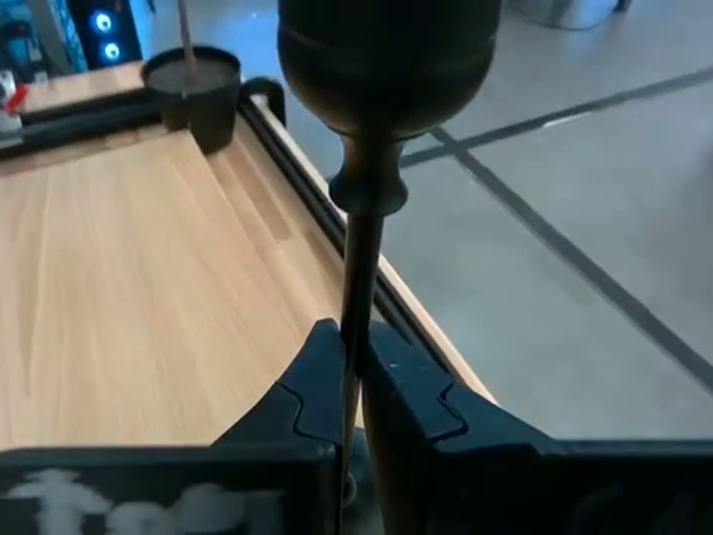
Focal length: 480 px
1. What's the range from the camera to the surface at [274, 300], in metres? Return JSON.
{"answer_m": 0.30}
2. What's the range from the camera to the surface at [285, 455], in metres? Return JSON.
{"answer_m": 0.04}
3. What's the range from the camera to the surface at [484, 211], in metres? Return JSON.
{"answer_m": 1.90}
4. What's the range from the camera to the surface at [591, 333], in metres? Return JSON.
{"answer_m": 1.56}
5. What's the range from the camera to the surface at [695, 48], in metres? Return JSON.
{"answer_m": 2.95}
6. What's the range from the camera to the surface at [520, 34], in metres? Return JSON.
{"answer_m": 2.95}
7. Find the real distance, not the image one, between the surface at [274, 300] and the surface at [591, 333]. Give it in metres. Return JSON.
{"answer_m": 1.50}
